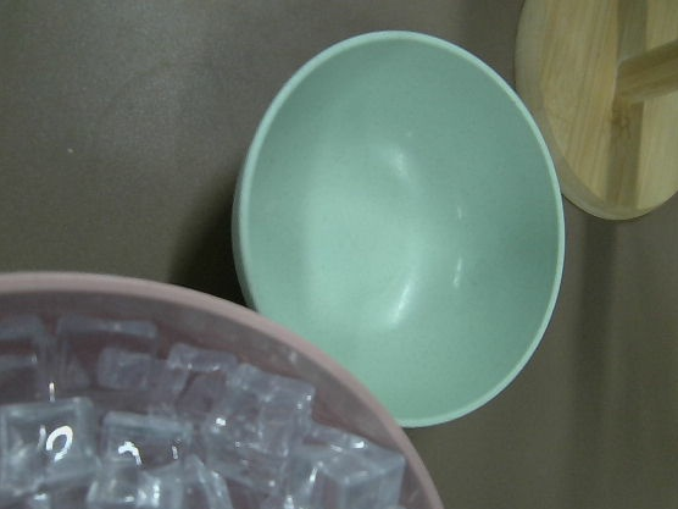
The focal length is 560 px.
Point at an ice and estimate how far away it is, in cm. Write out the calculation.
Location: (38, 444)
Edge pixels: (35, 403), (44, 489)
Size in the image = √((44 − 35)² + (489 − 403)²) = 86 px
Physical size ≈ 2.2 cm
Depth = focal length × physical size ÷ size in the image = 560 × 2.2 ÷ 86 = 14.3 cm
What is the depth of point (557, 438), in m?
0.304
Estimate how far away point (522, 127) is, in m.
0.219
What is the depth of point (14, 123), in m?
0.191
